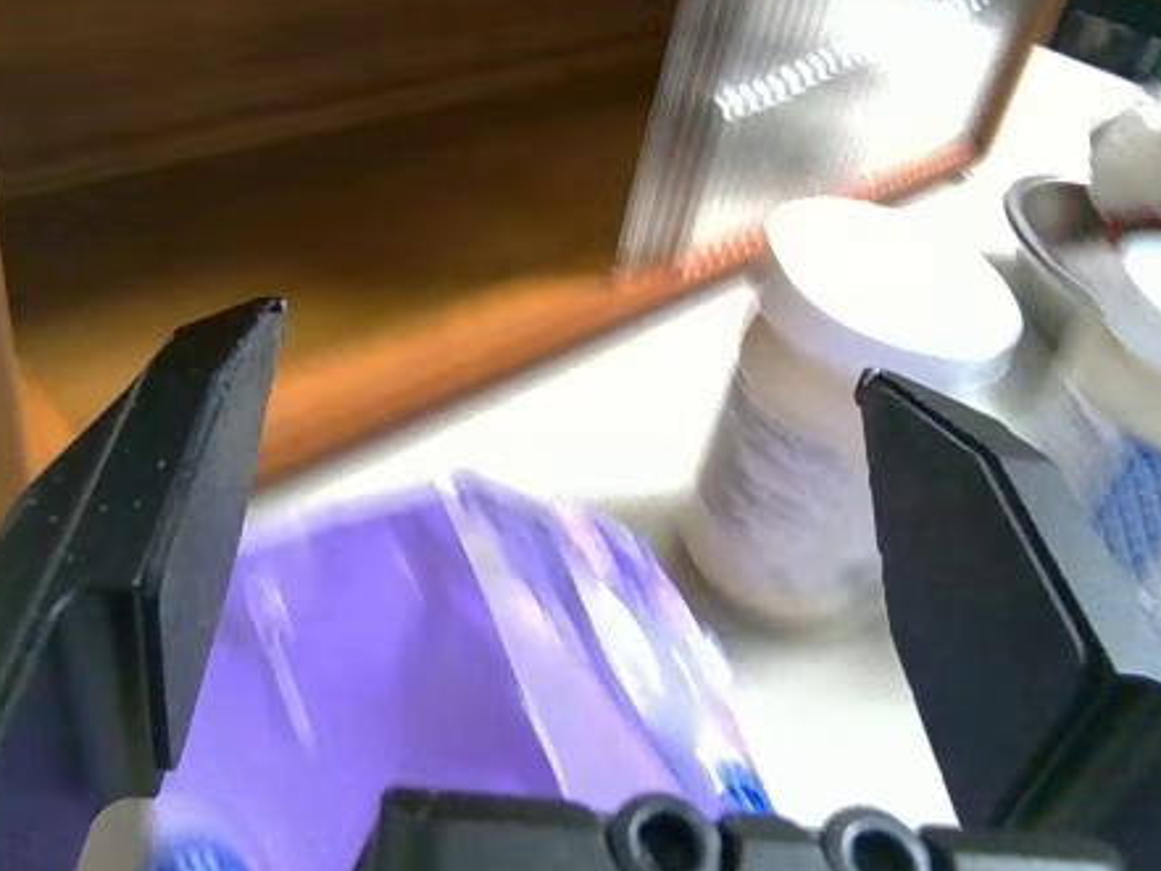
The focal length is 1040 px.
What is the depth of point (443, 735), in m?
0.17
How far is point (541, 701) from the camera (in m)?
0.17
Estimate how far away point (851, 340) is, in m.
0.22
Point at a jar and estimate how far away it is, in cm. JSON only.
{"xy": [864, 290], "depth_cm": 22.7}
